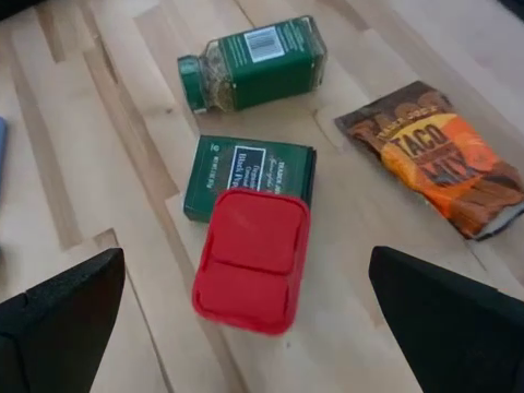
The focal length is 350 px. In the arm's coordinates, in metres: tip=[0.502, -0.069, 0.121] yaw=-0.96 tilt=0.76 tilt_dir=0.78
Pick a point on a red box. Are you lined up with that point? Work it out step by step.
Red box: pixel (253, 260)
Spot straight below the gripper: (258, 287)
Gap right in the image ≈ -0.001 m
Gap up in the image ≈ 0.012 m
Image right, in the arm's axes = (cos(yaw), sin(yaw)) = (cos(-0.96), sin(-0.96)) = (0.574, -0.819)
Image up, in the arm's axes = (-sin(yaw), cos(yaw)) = (0.819, 0.574)
Move = gap right × image right + gap up × image up = -0.001 × (0.574, -0.819) + 0.012 × (0.819, 0.574) = (0.009, 0.008) m
Goal = tip + move = (0.502, -0.069) + (0.009, 0.008) = (0.511, -0.061) m
Length of the move = √(0.009² + 0.008²) = 0.012 m
Lined up (within 0.02 m)? 0.012 < 0.02, so yes
